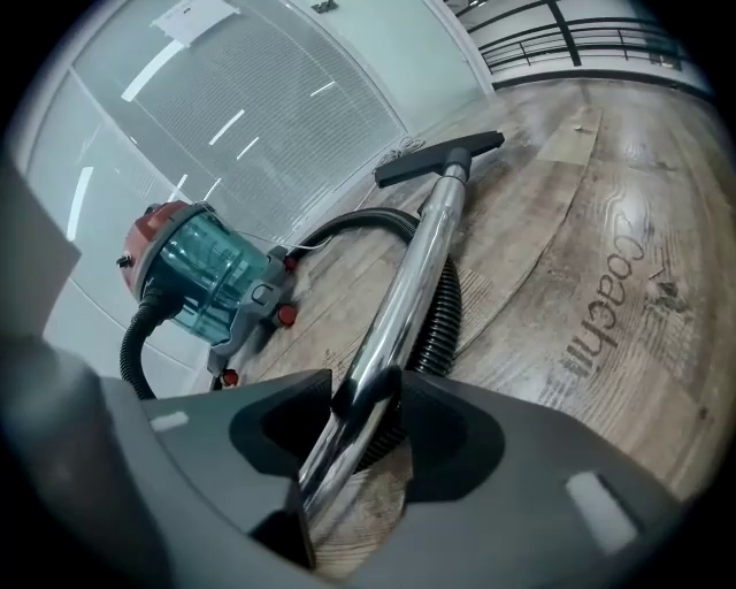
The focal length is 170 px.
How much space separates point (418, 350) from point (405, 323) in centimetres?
3.3

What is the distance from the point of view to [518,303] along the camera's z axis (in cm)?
12.2

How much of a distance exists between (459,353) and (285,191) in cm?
94.8

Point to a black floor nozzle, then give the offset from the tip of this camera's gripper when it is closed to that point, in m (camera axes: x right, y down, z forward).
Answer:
(439, 160), offset (0.099, -0.216, 0.077)

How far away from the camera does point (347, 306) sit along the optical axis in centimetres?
27.0

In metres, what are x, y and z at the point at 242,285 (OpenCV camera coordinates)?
(-0.301, -0.004, 0.360)

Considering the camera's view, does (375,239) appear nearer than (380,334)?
No

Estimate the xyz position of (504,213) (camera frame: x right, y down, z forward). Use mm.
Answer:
(176, -96, 180)

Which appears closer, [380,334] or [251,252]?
[380,334]

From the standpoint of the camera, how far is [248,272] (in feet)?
1.213

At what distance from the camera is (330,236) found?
19.15 inches

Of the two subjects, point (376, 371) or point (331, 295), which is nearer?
point (376, 371)

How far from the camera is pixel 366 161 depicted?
824 millimetres

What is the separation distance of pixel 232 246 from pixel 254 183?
22.11 inches

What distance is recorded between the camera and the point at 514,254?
0.480ft

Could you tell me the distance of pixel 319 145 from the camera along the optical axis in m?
0.707

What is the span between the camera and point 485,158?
0.889 ft

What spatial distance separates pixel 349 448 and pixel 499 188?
36.0 centimetres
